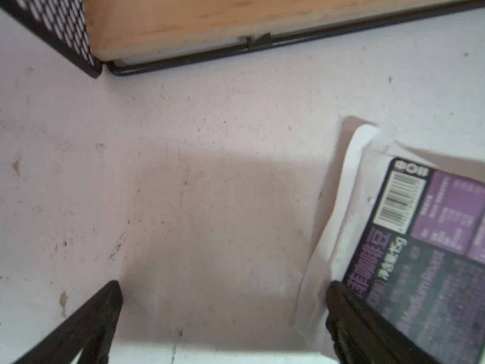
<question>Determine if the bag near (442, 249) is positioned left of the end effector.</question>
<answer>No.</answer>
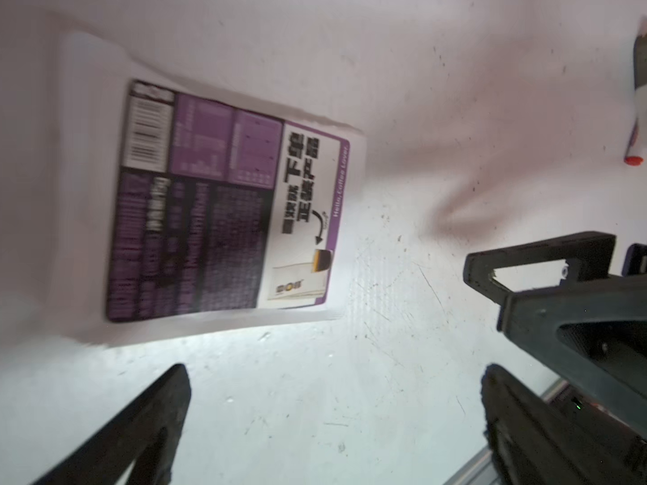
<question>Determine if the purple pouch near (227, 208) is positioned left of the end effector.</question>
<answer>Yes.</answer>
